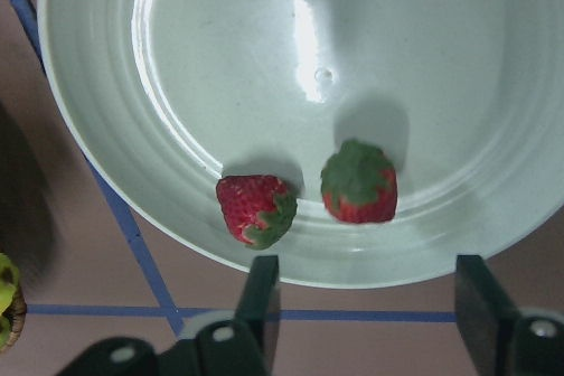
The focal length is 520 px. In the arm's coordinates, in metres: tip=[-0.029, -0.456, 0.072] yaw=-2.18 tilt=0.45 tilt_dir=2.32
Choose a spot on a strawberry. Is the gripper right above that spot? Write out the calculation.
Strawberry: pixel (358, 175)
Spot straight below the gripper: (377, 162)
Gap right in the image: about -0.007 m
Gap up in the image: about -0.002 m
Image right, in the arm's axes = (cos(yaw), sin(yaw)) = (cos(-2.18), sin(-2.18)) = (-0.572, -0.820)
Image up, in the arm's axes = (-sin(yaw), cos(yaw)) = (0.820, -0.572)
Move = gap right * image right + gap up * image up = -0.007 * (-0.572, -0.820) + (-0.002) * (0.820, -0.572) = (0.002, 0.007) m
New position = tip + move = (-0.029, -0.456) + (0.002, 0.007) = (-0.027, -0.449) m
Length of the move = sqrt(0.002^2 + 0.007^2) = 0.007 m
Lined up (within 0.02 m)? 0.007 < 0.02, so yes
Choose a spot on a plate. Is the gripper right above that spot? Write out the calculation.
Plate: pixel (234, 28)
Spot straight below the gripper: (377, 162)
Gap right in the image: about -0.053 m
Gap up in the image: about 0.051 m
Image right, in the arm's axes = (cos(yaw), sin(yaw)) = (cos(-2.18), sin(-2.18)) = (-0.572, -0.820)
Image up, in the arm's axes = (-sin(yaw), cos(yaw)) = (0.820, -0.572)
Move = gap right * image right + gap up * image up = -0.053 * (-0.572, -0.820) + 0.051 * (0.820, -0.572) = (0.072, 0.014) m
New position = tip + move = (-0.029, -0.456) + (0.072, 0.014) = (0.043, -0.442) m
Length of the move = sqrt(0.072^2 + 0.014^2) = 0.073 m
Lined up (within 0.02 m)? 0.073 >= 0.02, so no
